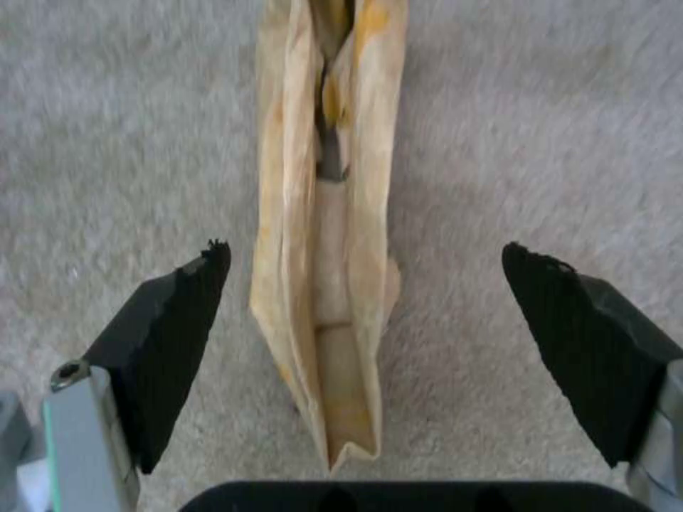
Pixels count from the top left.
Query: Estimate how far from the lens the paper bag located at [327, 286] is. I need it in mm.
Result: 160 millimetres
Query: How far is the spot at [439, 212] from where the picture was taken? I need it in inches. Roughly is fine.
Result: 8 inches
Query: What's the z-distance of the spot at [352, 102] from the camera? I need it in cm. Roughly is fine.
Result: 15 centimetres
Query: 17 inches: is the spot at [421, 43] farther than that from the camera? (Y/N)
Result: N
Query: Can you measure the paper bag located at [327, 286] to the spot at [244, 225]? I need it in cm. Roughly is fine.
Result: 7 centimetres
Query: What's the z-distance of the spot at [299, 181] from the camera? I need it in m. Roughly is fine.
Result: 0.16 metres
